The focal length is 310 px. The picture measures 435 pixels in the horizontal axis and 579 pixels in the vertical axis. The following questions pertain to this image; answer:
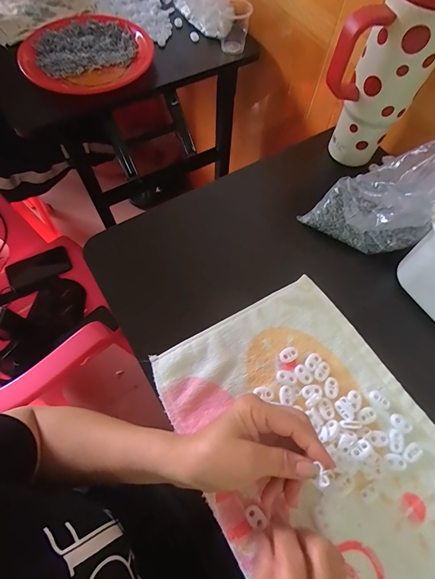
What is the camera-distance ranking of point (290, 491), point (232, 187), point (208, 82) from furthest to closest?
point (208, 82) → point (232, 187) → point (290, 491)

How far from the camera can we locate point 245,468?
244 millimetres

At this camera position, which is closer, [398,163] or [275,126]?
[398,163]

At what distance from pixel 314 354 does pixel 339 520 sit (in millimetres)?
156

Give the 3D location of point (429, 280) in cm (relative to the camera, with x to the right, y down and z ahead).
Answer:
(24.5, -1.0, 35.2)

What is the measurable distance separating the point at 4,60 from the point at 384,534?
3.009ft

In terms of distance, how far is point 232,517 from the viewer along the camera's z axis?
28.8cm

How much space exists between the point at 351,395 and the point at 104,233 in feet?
1.20

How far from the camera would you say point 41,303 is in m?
0.89

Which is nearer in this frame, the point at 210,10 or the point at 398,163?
the point at 398,163

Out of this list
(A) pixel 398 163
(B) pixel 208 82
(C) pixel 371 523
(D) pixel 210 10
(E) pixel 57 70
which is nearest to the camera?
(C) pixel 371 523

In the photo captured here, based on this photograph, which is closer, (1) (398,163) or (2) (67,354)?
(1) (398,163)

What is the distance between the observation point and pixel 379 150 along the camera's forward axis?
48.0 cm

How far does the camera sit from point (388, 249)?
1.323 feet

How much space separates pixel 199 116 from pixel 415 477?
109.9cm

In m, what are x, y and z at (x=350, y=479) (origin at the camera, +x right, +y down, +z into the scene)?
(0.130, 0.186, 0.300)

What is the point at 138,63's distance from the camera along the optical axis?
58.0 cm

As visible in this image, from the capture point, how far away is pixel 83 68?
58.4cm

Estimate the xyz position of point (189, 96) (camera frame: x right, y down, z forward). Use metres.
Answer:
(-0.087, -0.597, 0.950)

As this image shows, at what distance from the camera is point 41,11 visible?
2.125ft

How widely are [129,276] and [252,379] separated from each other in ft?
0.82

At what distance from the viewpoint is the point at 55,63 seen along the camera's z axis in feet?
1.91
